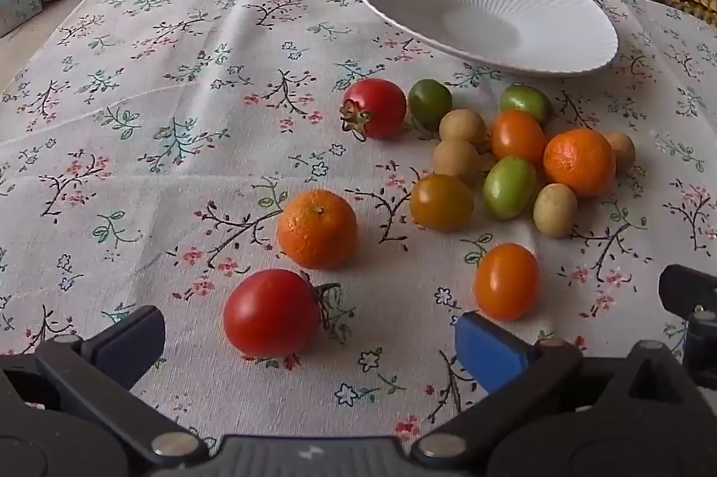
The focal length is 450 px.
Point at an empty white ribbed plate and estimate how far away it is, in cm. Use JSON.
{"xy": [481, 6], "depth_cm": 34.2}
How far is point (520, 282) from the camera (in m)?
0.178
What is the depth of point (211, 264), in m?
0.220
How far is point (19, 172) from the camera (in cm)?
26.6
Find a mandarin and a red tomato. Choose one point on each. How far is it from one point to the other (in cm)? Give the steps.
Mandarin: at (317, 228), depth ≈ 19.7 cm
Red tomato: at (271, 310), depth ≈ 16.7 cm
Difference across the image ≈ 3.5 cm
Depth difference = 19.7 - 16.7 = 3.0 cm
Distance = √(difference across the image² + depth difference²) = √(3.5² + 3.0²) = 4.6 cm
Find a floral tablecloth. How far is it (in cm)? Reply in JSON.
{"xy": [140, 133], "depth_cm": 27.7}
